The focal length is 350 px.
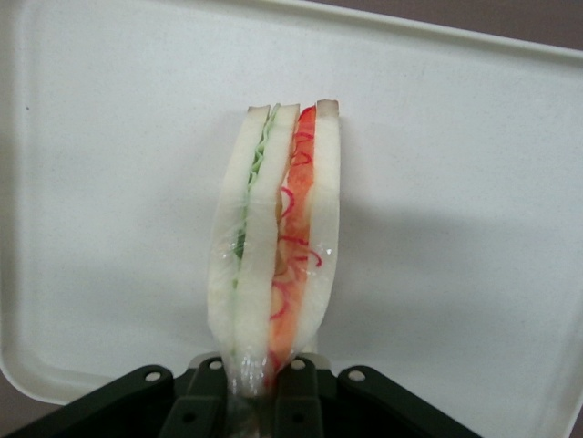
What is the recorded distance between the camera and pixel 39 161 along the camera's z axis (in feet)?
0.698

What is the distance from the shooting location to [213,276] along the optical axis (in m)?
0.130

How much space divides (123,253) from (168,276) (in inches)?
1.27

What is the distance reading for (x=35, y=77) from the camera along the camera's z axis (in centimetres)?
20.2

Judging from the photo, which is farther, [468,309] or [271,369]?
[468,309]

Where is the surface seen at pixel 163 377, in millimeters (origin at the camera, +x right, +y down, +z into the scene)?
(-41, 48, 110)

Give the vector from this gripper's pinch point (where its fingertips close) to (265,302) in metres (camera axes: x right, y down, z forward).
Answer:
(0.002, -0.025, -0.041)

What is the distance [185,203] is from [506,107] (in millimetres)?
193

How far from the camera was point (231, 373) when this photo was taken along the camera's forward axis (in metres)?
0.112

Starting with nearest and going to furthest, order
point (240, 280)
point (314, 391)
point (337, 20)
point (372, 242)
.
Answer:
point (314, 391) < point (240, 280) < point (337, 20) < point (372, 242)

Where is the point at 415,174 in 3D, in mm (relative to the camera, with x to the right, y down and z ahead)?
(71, -29, 206)

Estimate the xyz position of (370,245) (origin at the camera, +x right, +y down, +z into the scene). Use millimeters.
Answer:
(47, 14, 217)

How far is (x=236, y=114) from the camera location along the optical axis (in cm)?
20.2

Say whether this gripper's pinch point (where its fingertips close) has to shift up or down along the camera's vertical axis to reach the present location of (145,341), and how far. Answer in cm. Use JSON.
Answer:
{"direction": "down", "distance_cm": 2.7}

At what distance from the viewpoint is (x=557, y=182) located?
204 mm

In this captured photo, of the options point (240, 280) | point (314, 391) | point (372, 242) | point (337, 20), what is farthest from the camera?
point (372, 242)

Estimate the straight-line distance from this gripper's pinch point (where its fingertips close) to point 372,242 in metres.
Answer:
0.090

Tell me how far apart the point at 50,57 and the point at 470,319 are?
0.296 m

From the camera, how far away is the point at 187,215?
21.7cm

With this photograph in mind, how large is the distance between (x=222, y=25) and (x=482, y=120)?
0.504 feet

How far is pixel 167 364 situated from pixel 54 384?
0.266 feet

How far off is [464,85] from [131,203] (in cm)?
20.6

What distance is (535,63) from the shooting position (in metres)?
0.191

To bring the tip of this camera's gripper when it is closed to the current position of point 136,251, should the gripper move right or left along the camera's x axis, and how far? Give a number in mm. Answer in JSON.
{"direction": "left", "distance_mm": 88}

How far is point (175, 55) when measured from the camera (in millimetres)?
197

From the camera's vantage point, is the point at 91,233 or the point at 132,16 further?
the point at 91,233

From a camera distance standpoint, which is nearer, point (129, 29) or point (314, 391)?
point (314, 391)
